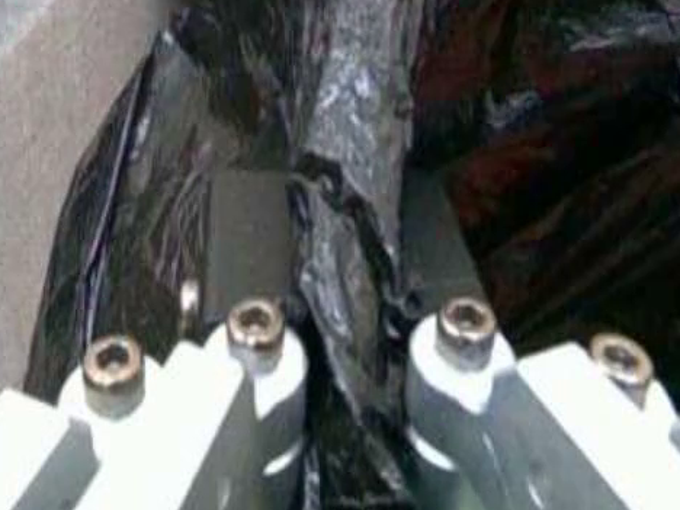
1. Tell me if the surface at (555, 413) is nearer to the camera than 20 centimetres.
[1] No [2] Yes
2
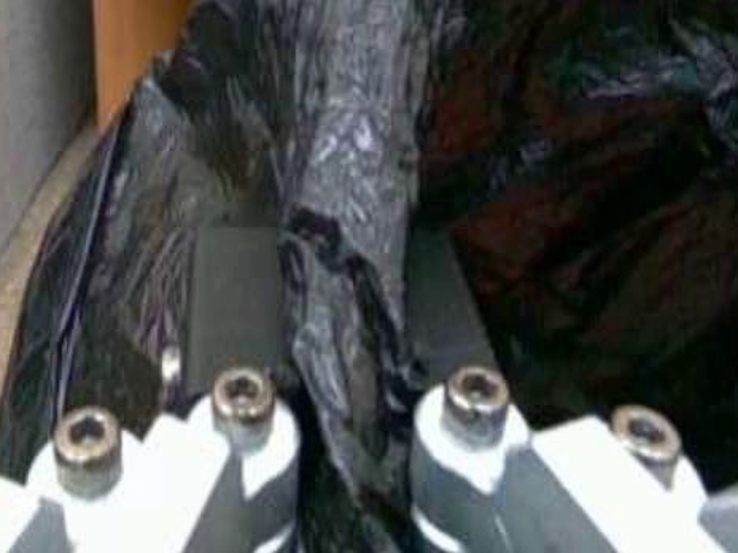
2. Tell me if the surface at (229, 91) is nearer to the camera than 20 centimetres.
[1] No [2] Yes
2
